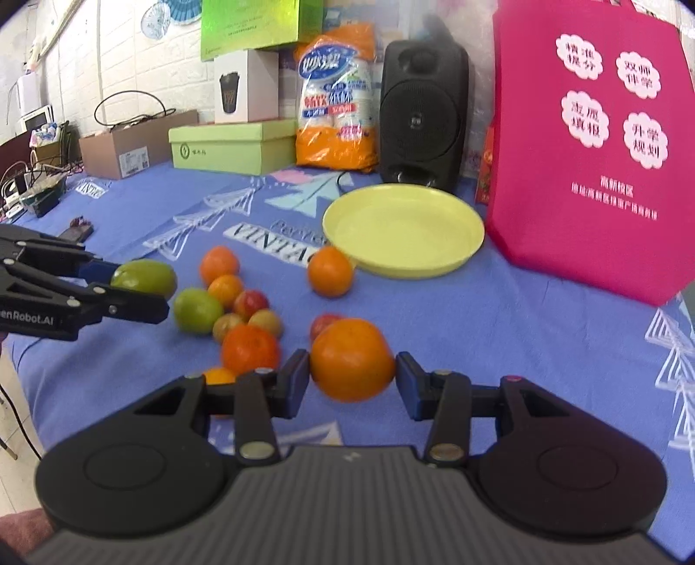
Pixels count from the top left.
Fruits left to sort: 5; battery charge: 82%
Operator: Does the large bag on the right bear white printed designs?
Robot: Yes, it does.
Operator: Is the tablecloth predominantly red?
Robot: No, it is blue.
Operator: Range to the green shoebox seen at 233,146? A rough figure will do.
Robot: The depth is 52cm.
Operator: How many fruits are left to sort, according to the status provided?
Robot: 5 fruits
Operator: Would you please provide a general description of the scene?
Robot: A table covered with a blue patterned cloth holds an assortment of fruit and a yellow plate, with boxes, a black speaker and a large pink bag standing towards the back. A black gripper in the foreground holds a round orange fruit, while another robotic gripper at the left holds a green fruit.
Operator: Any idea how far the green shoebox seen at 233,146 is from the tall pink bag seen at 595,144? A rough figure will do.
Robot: 56cm or so.
